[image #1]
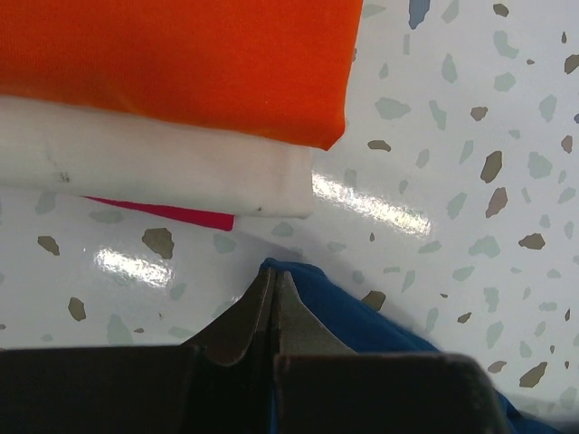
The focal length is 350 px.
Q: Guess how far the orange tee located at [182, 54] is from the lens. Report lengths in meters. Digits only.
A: 0.113
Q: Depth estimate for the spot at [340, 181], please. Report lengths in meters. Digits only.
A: 0.202
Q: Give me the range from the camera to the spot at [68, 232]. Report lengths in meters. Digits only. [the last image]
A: 0.184
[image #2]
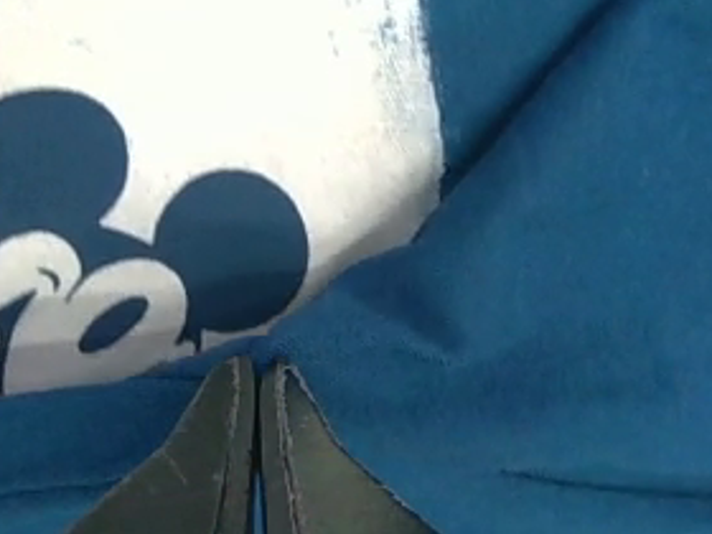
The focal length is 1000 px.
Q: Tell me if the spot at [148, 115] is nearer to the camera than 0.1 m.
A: nope
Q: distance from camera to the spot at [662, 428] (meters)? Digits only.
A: 0.198
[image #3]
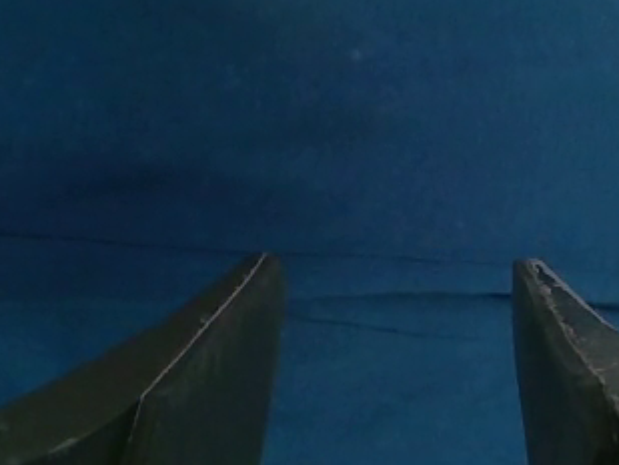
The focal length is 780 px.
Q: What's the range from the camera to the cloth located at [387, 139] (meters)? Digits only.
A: 0.195
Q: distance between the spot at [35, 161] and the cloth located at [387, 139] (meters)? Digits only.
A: 0.080
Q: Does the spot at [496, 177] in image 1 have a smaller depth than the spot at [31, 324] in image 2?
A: nope
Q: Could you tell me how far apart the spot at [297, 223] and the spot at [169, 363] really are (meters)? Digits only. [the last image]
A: 0.100
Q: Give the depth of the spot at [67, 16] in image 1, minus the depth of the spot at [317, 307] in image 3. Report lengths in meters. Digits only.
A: -0.106
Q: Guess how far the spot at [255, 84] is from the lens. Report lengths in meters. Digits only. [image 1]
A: 0.124
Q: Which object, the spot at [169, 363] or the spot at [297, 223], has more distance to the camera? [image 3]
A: spot at [297, 223]
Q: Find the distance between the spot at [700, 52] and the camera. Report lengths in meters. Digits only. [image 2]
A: 0.176
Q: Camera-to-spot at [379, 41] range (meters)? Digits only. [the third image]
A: 0.184
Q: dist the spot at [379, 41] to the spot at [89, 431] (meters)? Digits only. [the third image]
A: 0.130
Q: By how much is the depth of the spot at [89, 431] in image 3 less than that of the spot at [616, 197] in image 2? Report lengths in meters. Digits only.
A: 0.104
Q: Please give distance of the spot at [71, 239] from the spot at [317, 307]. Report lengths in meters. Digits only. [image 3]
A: 0.063
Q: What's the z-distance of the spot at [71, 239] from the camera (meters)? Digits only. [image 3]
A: 0.179
